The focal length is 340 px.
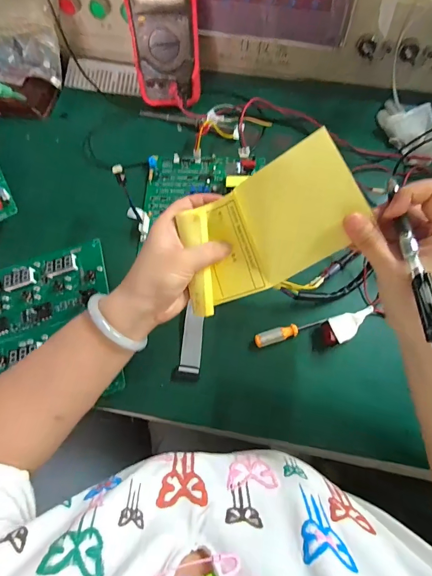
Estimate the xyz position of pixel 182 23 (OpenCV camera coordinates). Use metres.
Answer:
(-0.048, -0.374, 0.467)

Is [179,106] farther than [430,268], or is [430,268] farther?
[179,106]

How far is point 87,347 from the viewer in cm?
30.5

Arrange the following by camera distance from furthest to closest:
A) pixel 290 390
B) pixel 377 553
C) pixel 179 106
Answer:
pixel 179 106
pixel 290 390
pixel 377 553

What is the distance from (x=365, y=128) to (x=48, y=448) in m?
0.70

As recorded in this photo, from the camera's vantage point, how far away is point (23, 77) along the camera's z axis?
56.5 cm

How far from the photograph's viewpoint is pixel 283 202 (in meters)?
0.29

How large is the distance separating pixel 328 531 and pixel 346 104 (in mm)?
671

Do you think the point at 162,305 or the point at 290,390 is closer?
the point at 162,305

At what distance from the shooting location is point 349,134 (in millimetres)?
660

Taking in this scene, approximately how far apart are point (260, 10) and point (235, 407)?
55.7 centimetres

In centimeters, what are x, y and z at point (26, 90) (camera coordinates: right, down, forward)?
(-31.6, -33.0, 56.6)

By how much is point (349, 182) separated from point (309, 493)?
0.26 m

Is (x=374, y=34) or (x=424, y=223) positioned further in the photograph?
(x=374, y=34)

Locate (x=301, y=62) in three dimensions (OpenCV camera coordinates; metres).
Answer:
(0.136, -0.357, 0.521)

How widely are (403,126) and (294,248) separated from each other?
0.36m

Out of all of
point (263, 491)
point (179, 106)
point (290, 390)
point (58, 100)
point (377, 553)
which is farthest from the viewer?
point (58, 100)

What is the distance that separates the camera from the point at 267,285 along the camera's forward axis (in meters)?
0.32

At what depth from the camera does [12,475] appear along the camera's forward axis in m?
0.31

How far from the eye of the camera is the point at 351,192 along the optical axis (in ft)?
0.90

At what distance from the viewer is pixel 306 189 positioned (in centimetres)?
28.0

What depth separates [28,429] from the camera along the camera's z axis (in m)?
0.32

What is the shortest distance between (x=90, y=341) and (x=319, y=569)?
234 mm
